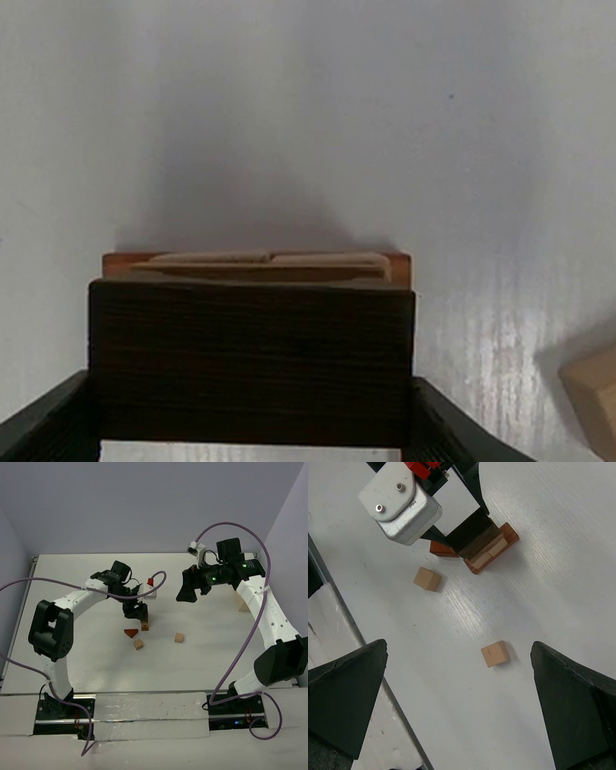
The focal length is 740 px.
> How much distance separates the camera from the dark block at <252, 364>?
around 5.2 inches
